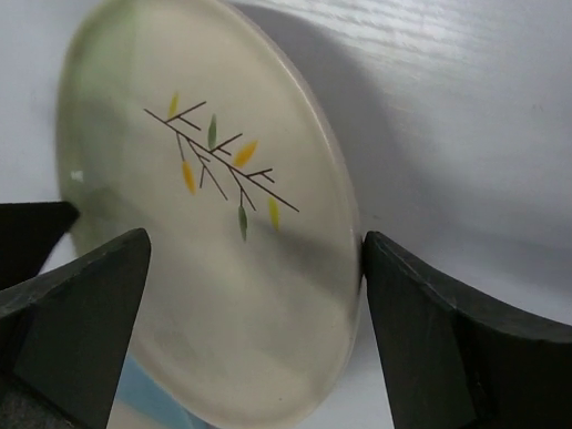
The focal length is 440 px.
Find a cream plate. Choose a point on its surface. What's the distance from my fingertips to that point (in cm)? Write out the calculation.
Where the fingertips would meet: at (253, 240), depth ≈ 14.9 cm
Cream plate: at (183, 255), depth ≈ 22.0 cm
Ahead = object depth - fingertip depth = 22.0 - 14.9 = 7.1 cm
Right of the fingertips ≈ -3.8 cm
Down from the fingertips ≈ 1.7 cm
Straight-line distance = √(ahead² + right² + down²) = √(7.1² + (-3.8)² + 1.7²) = 8.2 cm
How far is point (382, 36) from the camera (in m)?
0.162
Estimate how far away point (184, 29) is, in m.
0.180
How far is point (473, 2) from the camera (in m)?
0.145
